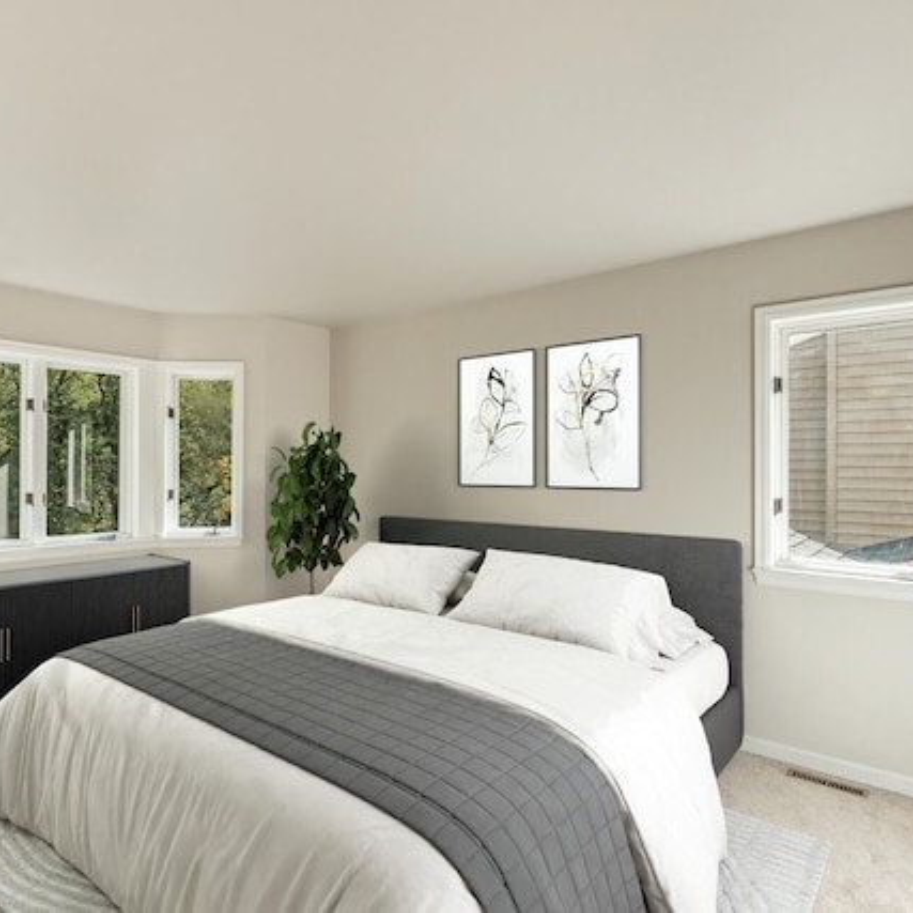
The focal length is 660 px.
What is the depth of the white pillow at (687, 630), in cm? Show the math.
Opposite edges: (660, 639), (714, 639)
True size ≈ 24.7 cm
Apparent size = 714 − 660 = 54 px
Distance = focal length × true size ÷ apparent size = 660 × 24.7 ÷ 54 = 301.9 cm
